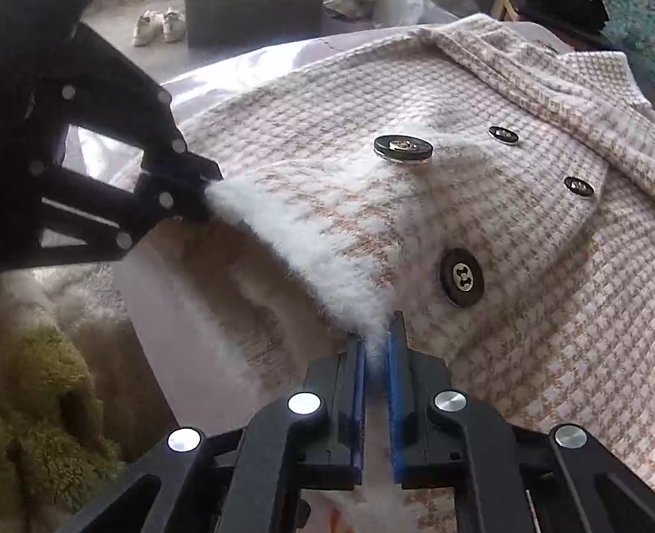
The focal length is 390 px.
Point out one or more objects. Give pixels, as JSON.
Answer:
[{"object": "buttons", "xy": [461, 278]}]

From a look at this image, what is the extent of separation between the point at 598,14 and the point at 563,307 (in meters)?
1.395

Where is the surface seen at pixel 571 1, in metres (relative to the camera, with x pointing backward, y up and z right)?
(-0.888, 0.878, 0.795)

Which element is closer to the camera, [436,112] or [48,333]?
[48,333]

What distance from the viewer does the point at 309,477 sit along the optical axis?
0.235ft

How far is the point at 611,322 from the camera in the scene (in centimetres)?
20.5

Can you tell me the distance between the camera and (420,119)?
0.303m

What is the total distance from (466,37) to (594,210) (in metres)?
0.260

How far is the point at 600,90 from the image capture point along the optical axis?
1.198 feet

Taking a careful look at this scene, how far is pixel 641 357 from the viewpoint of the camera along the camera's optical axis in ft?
0.625

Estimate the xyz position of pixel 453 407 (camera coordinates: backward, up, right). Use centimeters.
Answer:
(-7.7, -3.1, 2.6)

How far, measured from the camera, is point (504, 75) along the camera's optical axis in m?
0.353

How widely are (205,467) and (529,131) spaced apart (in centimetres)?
36.3

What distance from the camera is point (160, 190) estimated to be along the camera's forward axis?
0.169 meters

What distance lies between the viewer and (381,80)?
34.5 centimetres

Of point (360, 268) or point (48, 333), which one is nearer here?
point (360, 268)

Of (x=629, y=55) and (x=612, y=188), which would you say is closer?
(x=612, y=188)

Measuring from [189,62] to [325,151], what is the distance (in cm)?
135.8
